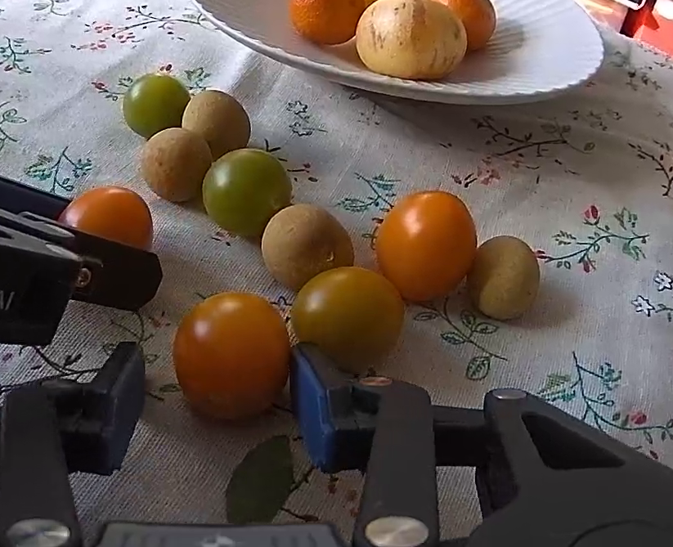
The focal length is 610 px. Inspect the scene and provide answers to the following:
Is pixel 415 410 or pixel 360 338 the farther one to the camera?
pixel 360 338

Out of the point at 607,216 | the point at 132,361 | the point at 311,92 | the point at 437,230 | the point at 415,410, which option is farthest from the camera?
the point at 311,92

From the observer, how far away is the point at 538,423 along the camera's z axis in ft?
0.289

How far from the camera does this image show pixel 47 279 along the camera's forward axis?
9.8 cm

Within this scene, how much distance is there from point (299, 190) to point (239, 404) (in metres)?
0.099

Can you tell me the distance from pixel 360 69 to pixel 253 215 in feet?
0.365

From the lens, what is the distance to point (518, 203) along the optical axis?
227 mm

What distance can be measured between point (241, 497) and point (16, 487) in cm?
8.6

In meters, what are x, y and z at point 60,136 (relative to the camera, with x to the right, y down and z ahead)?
(-0.107, -0.053, 0.216)

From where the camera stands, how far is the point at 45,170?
205 millimetres

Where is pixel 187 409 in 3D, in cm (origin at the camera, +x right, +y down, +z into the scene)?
(-3.8, 3.6, 15.3)

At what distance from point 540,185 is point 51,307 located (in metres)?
0.189

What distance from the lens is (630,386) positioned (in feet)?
0.566

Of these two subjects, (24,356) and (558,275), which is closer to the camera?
(24,356)

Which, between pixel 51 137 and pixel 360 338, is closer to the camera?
pixel 360 338

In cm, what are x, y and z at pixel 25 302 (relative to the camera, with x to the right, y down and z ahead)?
(-5.3, 0.6, 9.5)

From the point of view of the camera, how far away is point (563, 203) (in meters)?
0.227

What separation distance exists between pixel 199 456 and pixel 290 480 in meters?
0.024

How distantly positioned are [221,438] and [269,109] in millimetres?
150

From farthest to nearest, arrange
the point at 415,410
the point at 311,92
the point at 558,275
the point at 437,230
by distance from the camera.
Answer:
the point at 311,92 > the point at 558,275 > the point at 437,230 > the point at 415,410

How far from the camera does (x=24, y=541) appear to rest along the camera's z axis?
0.173 ft

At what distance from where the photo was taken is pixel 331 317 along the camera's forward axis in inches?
6.30

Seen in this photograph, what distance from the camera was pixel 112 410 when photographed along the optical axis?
0.096 m
